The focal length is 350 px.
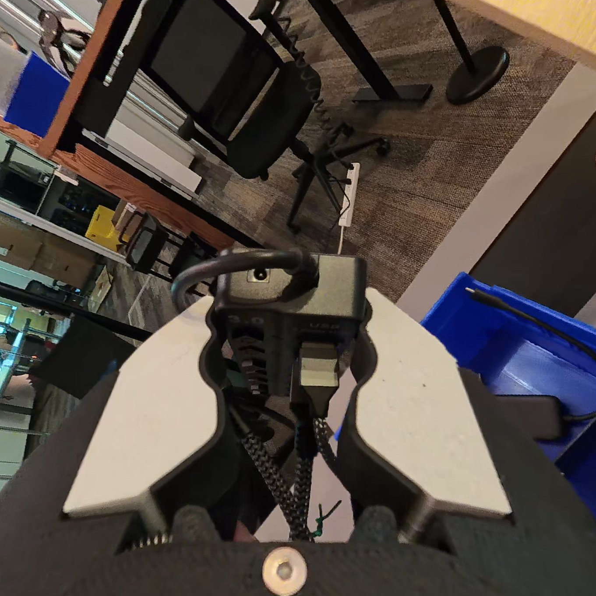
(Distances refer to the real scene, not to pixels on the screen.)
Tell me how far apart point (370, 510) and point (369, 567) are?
0.036 ft

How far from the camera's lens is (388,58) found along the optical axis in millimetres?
2149

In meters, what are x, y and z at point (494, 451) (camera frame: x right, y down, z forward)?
(0.039, 0.031, 0.069)

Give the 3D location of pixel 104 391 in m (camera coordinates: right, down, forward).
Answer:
(-0.046, 0.023, 0.080)

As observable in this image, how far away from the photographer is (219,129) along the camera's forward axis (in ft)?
6.040

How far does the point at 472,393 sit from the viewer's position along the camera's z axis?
8.2cm

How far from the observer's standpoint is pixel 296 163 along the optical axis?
2.462 m

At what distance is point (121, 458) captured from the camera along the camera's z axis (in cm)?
6.5

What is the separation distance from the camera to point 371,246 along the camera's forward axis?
1.653 m

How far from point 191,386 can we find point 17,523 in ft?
0.127

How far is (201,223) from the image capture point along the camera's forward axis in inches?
98.76

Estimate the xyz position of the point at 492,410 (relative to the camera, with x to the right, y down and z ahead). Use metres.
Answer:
(0.043, 0.026, 0.078)

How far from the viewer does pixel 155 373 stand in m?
0.086

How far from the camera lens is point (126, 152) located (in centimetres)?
334.4

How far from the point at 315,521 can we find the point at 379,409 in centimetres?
48.5

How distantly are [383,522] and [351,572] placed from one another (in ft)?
0.038
